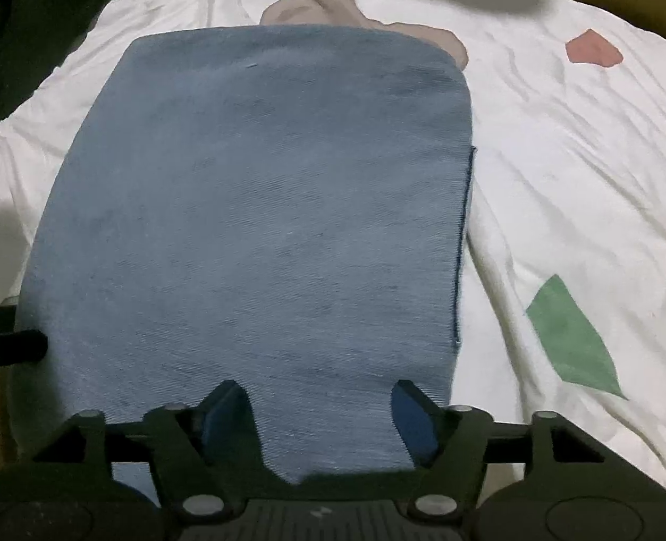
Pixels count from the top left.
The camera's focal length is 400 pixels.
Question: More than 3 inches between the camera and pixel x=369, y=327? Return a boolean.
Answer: true

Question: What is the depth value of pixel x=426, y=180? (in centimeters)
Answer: roughly 18.7 centimeters

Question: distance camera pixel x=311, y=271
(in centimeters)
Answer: roughly 17.4 centimeters

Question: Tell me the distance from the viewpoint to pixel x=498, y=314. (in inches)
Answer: roughly 7.7 inches

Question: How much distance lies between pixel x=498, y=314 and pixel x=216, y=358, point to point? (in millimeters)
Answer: roughly 142 millimeters

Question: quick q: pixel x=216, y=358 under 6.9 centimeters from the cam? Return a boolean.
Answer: false

